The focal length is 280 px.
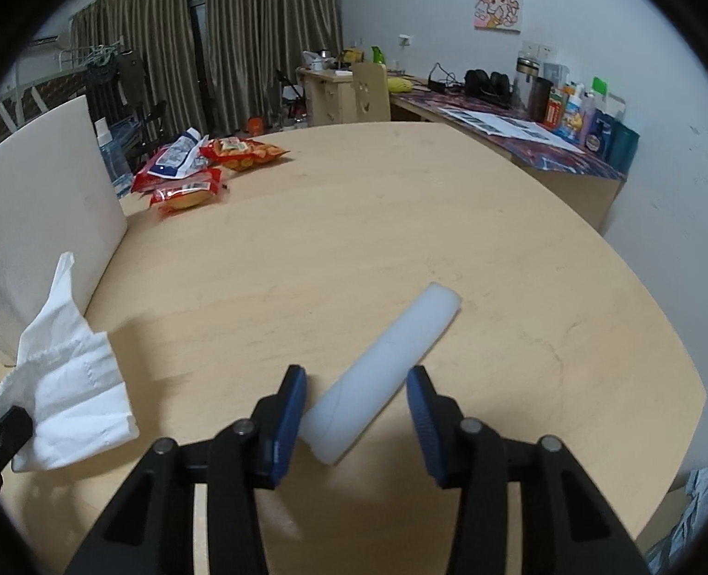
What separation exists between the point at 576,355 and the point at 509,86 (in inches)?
43.58

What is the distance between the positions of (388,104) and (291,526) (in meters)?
0.850

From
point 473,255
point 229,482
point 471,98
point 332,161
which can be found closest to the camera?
point 229,482

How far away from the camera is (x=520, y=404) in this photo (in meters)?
0.114

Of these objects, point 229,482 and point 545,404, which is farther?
point 545,404

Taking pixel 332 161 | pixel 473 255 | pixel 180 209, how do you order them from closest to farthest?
pixel 473 255
pixel 180 209
pixel 332 161

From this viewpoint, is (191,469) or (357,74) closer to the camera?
(191,469)

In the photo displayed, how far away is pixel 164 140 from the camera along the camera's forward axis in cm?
213.6

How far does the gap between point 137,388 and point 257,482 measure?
11.1cm

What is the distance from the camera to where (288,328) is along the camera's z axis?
14.6cm

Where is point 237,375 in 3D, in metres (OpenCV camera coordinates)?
(-0.057, 0.043, 0.127)

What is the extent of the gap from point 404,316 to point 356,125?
390mm

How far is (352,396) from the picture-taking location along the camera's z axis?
112 mm

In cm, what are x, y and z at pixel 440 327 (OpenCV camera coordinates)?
(4.4, 2.0, 13.8)

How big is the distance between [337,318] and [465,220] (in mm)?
142

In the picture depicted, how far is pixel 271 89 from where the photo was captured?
246.4 centimetres

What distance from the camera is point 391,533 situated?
78mm

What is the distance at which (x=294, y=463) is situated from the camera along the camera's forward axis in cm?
9.9

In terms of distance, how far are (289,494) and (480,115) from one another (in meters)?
0.759

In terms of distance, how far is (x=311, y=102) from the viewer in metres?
1.956

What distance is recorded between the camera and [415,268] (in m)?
0.178

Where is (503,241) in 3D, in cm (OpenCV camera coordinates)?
(12.0, -3.8, 20.2)

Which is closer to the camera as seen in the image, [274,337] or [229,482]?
[229,482]
